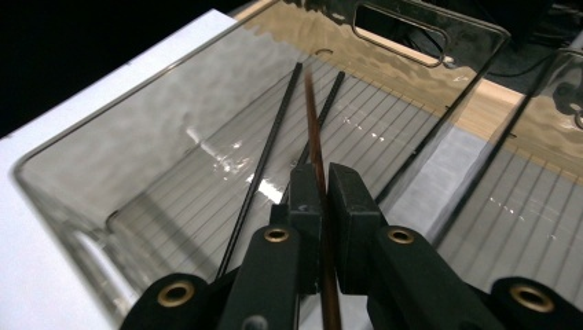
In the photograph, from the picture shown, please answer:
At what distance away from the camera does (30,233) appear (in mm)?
215

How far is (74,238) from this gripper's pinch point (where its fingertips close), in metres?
0.12

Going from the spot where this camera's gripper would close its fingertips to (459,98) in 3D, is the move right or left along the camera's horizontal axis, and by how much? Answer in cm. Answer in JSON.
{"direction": "right", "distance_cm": 8.3}

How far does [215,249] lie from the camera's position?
19.9cm

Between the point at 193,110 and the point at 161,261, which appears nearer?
the point at 161,261

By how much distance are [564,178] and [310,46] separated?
0.23 meters

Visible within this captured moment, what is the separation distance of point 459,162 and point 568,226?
0.07 m

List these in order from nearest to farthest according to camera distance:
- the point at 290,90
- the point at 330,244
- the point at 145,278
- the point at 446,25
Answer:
the point at 330,244
the point at 145,278
the point at 446,25
the point at 290,90

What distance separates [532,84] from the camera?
6.89 inches

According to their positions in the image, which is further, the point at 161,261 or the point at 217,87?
the point at 217,87

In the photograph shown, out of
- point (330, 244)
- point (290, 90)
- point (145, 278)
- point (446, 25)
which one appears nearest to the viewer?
point (330, 244)

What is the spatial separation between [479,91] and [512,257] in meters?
0.15

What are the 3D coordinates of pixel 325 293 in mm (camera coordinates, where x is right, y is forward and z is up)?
(9, 80, -35)

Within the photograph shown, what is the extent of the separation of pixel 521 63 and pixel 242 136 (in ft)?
4.45

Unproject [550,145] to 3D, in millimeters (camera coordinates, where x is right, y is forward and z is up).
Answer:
(188, 214, 14)

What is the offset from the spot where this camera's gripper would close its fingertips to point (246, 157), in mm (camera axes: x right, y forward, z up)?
(-44, 124, 13)

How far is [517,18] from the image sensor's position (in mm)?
1085

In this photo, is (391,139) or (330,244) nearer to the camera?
(330,244)

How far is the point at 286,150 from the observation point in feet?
0.78

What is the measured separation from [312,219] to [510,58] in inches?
57.20

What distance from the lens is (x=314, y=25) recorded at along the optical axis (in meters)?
0.28

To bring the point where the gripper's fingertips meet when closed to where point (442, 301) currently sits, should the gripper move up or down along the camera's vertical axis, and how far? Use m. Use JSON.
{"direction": "down", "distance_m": 0.017}

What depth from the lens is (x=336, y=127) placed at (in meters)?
0.25

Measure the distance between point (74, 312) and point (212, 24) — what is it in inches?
11.85

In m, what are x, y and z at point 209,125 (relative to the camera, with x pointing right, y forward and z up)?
(-0.066, 0.244, 0.032)

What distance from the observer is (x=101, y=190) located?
0.20 m

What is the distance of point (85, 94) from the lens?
29.2 cm
